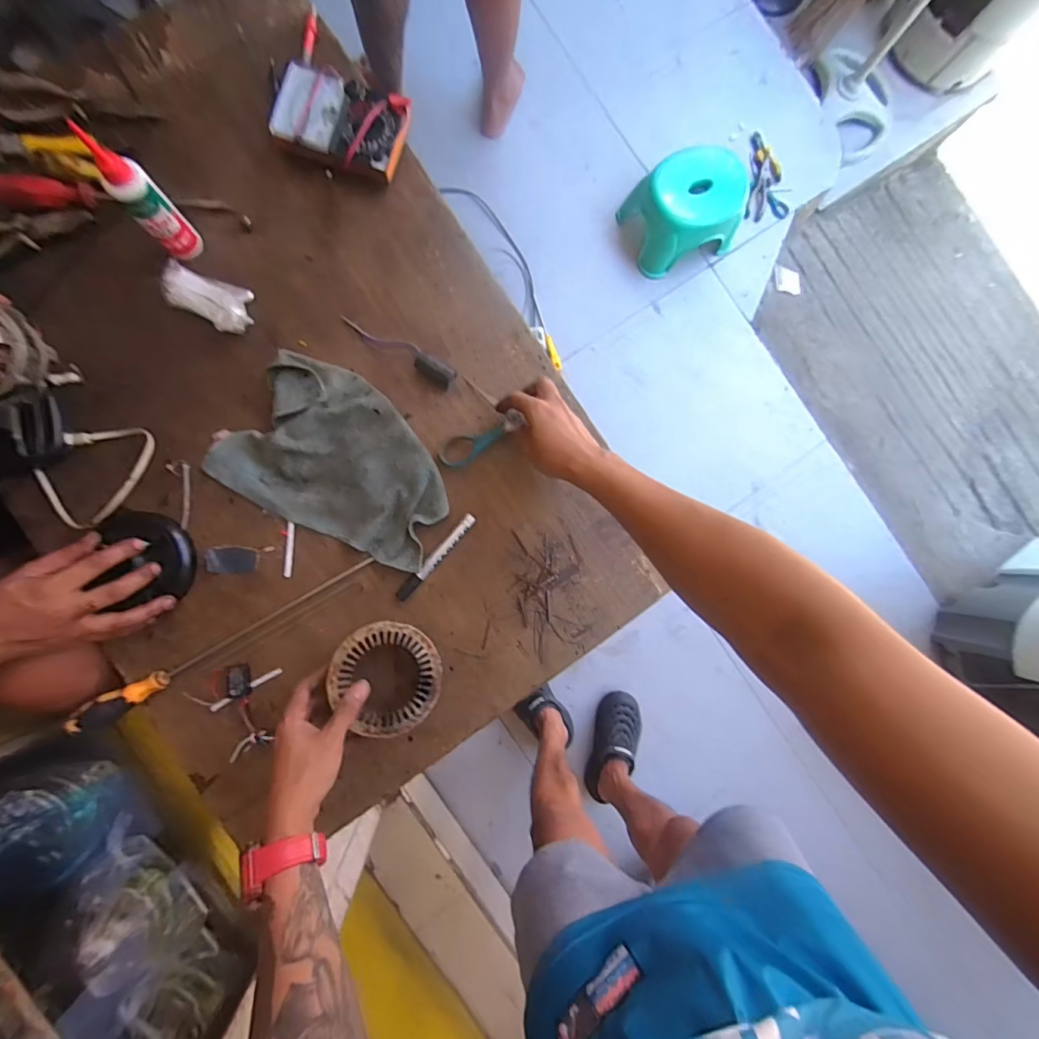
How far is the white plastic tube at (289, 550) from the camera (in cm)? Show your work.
Edge pixels: (290, 522), (287, 578)
Real size parallel to the image plane ≈ 6.9 cm
Apparent size = √((290 - 287)² + (578 - 522)²) = 56 px
Focal length ≈ 470 px
Depth = focal length · real size / apparent size = 470 · 6.9 / 56 = 57.9 cm
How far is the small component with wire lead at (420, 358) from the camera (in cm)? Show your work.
Edge pixels: (342, 317), (451, 386)
Real size parallel to the image plane ≈ 16.3 cm
Apparent size = √((451 - 342)² + (386 - 317)²) = 129 px
Depth = focal length · real size / apparent size = 470 · 16.3 / 129 = 59.4 cm
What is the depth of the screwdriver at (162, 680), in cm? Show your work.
Edge pixels: (66, 721), (374, 561)
Real size parallel to the image plane ≈ 40.9 cm
Apparent size = √((374 - 66)² + (721 - 561)²) = 347 px
Depth = focal length · real size / apparent size = 470 · 40.9 / 347 = 55.4 cm
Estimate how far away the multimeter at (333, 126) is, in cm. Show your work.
Edge pixels: (274, 100), (405, 146)
Real size parallel to the image plane ≈ 17.7 cm
Apparent size = √((405 - 274)² + (146 - 100)²) = 139 px
Depth = focal length · real size / apparent size = 470 · 17.7 / 139 = 59.8 cm
